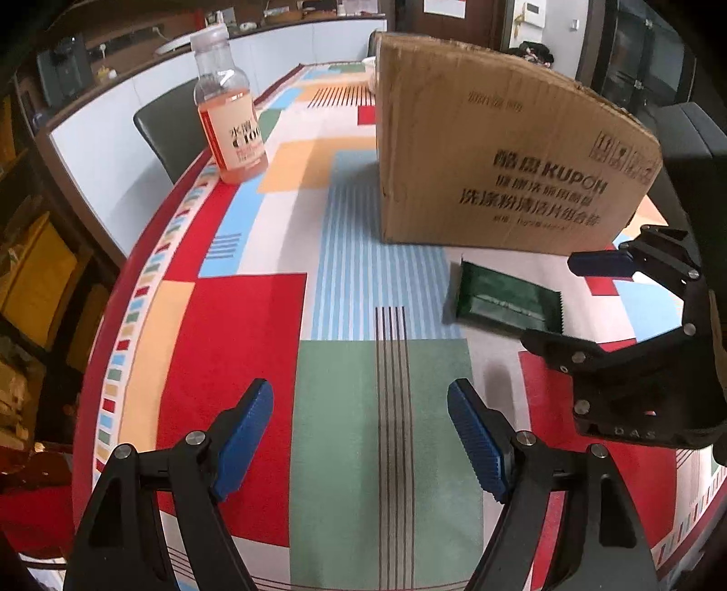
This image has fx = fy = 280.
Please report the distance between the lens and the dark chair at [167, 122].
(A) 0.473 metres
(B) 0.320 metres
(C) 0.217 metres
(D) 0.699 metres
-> (A) 0.473 metres
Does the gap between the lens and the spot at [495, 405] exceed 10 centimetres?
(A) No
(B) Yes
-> (B) Yes
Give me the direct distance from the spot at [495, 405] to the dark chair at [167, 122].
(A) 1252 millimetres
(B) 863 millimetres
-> (B) 863 millimetres
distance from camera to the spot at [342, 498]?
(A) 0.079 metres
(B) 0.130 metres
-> (B) 0.130 metres
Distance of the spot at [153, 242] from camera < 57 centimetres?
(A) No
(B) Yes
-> (B) Yes
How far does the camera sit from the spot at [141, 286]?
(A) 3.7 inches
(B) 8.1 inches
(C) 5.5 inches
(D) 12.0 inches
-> (B) 8.1 inches
